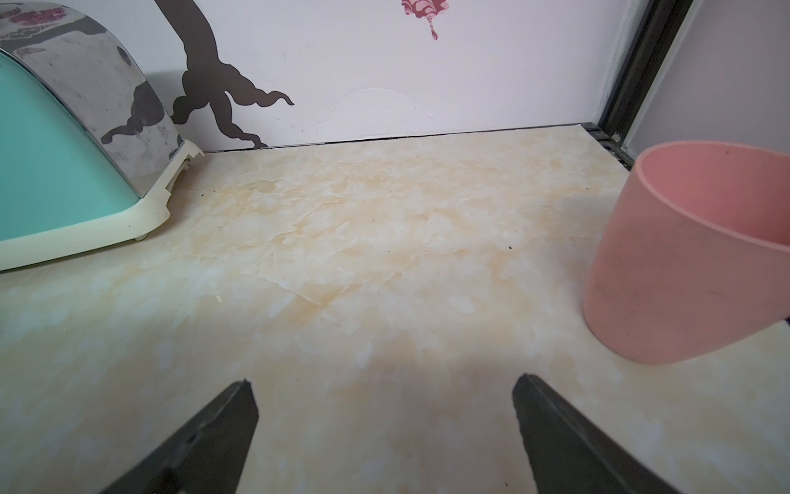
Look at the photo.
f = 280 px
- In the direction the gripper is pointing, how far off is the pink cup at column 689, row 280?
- Roughly 4.0 cm
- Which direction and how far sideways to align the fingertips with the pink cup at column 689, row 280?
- 13.4 cm to the right
